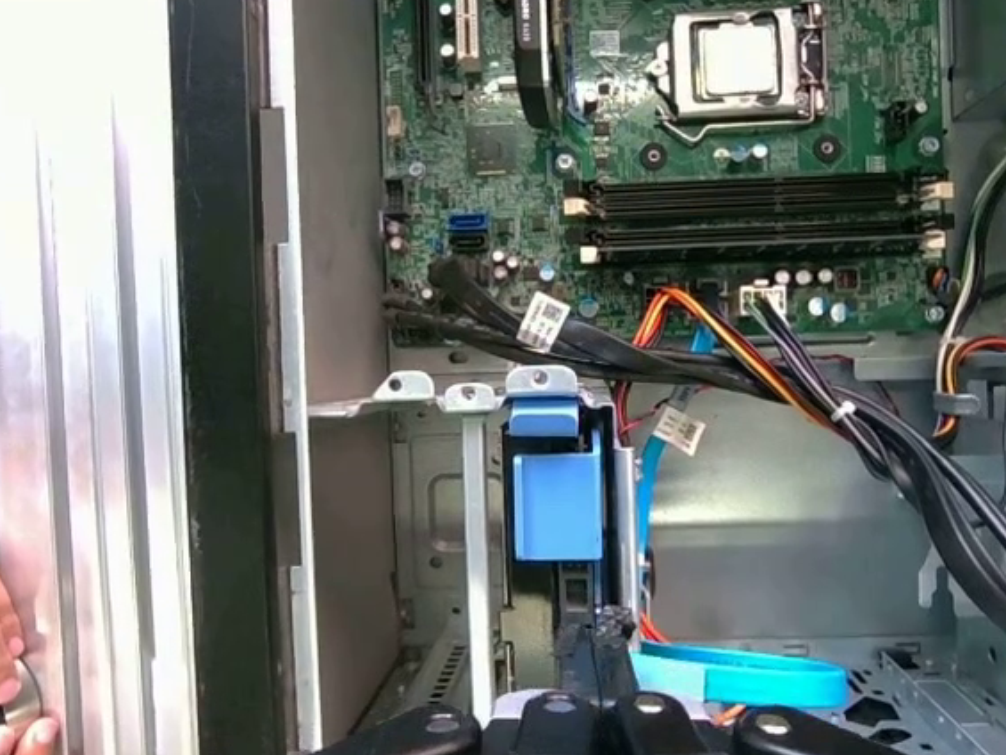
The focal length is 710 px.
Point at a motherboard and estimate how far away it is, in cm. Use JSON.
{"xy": [624, 121], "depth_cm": 30.9}
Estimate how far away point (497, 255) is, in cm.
30.9
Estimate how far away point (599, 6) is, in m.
0.310
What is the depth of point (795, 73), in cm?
30.1
